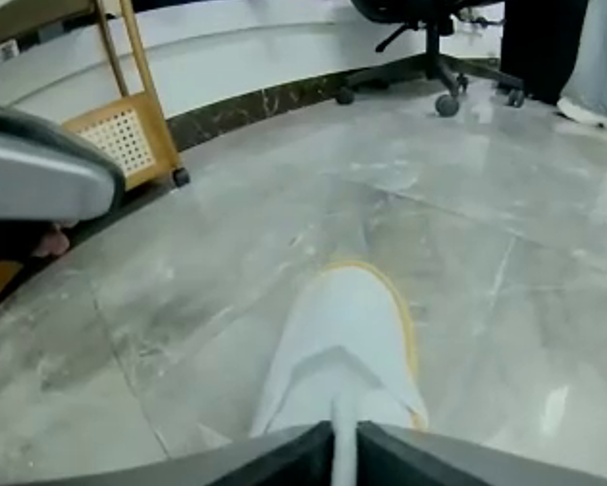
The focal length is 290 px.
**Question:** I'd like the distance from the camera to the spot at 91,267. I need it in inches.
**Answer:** Roughly 16.3 in

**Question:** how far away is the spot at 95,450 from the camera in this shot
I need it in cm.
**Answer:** Roughly 18.3 cm

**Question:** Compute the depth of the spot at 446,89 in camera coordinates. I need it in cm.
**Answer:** Roughly 117.3 cm

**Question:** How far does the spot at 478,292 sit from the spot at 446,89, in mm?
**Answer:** Roughly 1285 mm

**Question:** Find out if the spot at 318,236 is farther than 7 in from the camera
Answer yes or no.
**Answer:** Yes

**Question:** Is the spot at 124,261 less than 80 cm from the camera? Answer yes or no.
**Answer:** Yes

